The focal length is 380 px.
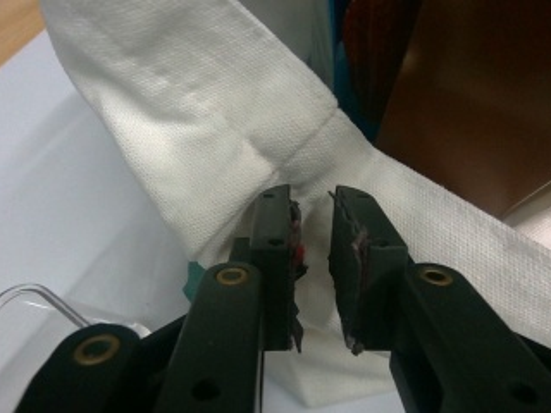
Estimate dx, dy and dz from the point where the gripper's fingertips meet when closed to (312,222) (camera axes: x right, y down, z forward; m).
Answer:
(0.001, 0.003, 0.005)

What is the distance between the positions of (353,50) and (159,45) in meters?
0.073

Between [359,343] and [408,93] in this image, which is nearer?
[359,343]

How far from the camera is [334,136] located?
4.36 inches

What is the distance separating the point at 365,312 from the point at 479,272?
4.2 cm

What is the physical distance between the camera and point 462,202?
10.5cm

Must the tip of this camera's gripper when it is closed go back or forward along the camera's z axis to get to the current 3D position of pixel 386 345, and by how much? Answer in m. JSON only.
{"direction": "back", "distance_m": 0.032}

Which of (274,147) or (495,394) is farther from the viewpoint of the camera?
(274,147)

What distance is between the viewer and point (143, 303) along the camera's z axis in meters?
0.182

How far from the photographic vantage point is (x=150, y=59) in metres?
0.097

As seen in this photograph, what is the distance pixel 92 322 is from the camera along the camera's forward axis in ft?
0.596

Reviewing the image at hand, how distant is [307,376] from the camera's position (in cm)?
14.7

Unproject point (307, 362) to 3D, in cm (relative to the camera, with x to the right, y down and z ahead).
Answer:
(1.2, 5.8, 14.0)

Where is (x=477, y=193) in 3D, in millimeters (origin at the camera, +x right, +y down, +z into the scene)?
(67, -4, 123)

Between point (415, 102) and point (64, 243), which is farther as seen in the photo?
point (64, 243)

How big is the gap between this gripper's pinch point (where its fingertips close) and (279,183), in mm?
13

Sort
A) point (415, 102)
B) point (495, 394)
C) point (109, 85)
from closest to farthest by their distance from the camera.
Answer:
point (495, 394), point (109, 85), point (415, 102)

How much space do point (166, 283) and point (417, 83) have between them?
5.60 inches

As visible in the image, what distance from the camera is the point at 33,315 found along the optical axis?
0.602 feet

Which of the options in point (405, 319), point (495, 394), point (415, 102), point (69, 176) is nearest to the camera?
point (495, 394)

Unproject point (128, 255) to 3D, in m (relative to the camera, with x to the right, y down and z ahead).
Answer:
(-0.076, 0.025, 0.192)

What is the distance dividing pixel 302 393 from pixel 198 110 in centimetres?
11.9

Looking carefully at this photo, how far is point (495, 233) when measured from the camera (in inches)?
3.92

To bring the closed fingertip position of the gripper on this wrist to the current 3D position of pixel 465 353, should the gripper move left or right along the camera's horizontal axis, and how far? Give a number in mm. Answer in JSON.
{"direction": "right", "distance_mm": 17}

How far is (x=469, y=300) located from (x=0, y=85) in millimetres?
292

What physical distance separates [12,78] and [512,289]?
296mm

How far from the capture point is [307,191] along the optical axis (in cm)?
11.9
